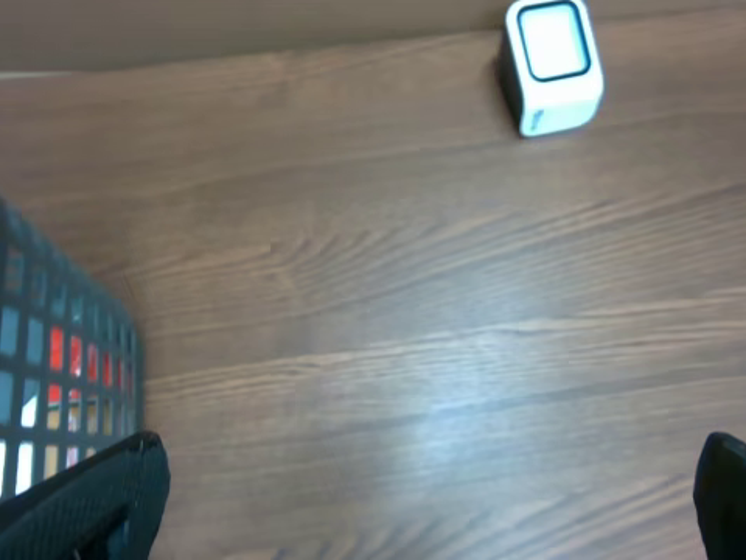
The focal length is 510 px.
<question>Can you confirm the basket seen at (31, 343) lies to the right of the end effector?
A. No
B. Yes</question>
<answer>A.</answer>
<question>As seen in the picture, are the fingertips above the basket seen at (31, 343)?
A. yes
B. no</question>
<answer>B.</answer>
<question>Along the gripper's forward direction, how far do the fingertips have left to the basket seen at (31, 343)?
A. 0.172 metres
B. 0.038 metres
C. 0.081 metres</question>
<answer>A.</answer>
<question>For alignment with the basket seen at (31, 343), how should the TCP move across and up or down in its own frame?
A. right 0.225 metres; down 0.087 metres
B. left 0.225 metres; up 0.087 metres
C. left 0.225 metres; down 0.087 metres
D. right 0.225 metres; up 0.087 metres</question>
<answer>C.</answer>
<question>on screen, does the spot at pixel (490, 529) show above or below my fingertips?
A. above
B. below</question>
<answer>B.</answer>
